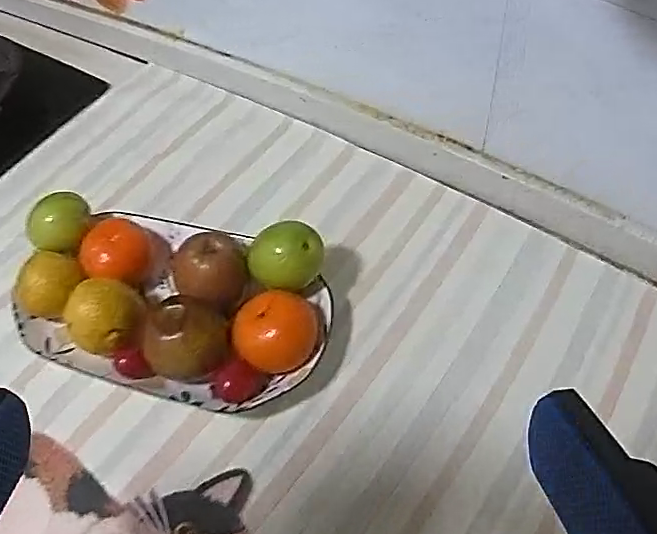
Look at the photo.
<question>Which is nearer to the camera, would you say: the spot at pixel (175, 118) or the spot at pixel (488, 251)?</question>
<answer>The spot at pixel (488, 251)</answer>
<question>Which is farther out, the spot at pixel (247, 298) or the spot at pixel (176, 182)?</question>
<answer>The spot at pixel (176, 182)</answer>
<question>Can you tell me which is farther away, the spot at pixel (433, 164) or the spot at pixel (59, 323)?</question>
<answer>The spot at pixel (433, 164)</answer>
